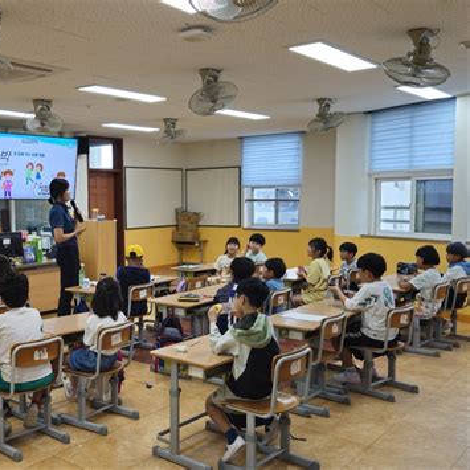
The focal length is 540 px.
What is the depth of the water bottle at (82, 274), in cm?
577.3
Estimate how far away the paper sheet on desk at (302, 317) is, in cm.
415.6
